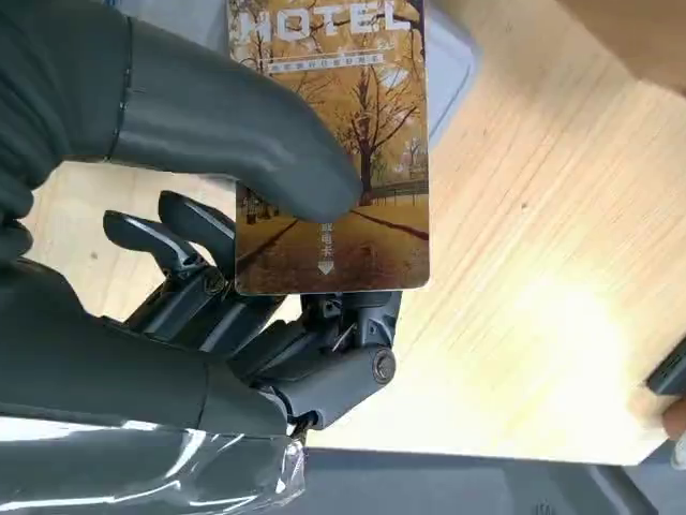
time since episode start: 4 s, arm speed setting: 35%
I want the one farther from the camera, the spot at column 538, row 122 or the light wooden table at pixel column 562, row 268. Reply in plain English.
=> The light wooden table at pixel column 562, row 268 is the more distant one.
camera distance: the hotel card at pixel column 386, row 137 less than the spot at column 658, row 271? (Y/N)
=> Y
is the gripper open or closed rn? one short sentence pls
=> The gripper is closed on a card.
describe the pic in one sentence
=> A dark robotic hand holds a hotel card with an autumn tree scene over a light wooden table.
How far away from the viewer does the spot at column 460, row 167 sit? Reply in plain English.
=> It's roughly 24.5 centimetres from the lens.
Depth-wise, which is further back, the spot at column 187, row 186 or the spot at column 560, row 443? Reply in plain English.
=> The spot at column 560, row 443, I'd say.
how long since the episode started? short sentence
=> It has been 4 s since the episode started.
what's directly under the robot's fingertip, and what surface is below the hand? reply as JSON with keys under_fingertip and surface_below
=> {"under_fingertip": "hotel card", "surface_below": "light wooden table"}
